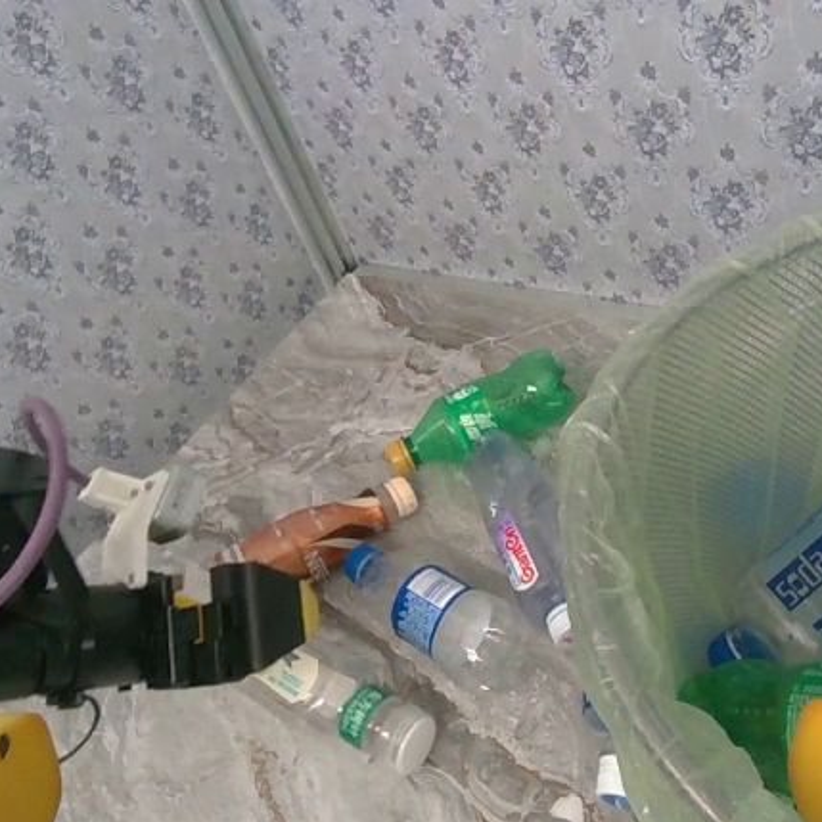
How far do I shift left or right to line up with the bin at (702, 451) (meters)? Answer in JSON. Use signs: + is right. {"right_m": 0.115}
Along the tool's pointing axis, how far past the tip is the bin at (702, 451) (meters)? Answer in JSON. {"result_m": 0.205}
